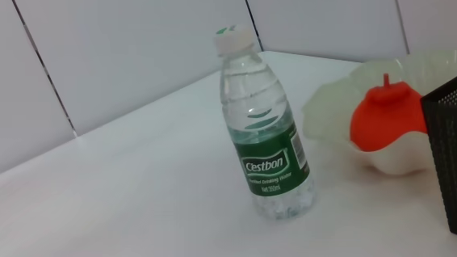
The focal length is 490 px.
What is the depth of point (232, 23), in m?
1.03
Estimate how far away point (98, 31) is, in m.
0.89
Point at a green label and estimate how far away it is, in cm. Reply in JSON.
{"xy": [274, 163], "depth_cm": 42.7}
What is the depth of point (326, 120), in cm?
53.3
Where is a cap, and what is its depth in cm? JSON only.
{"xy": [236, 38], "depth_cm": 41.5}
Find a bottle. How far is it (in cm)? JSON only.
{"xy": [258, 115], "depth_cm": 42.2}
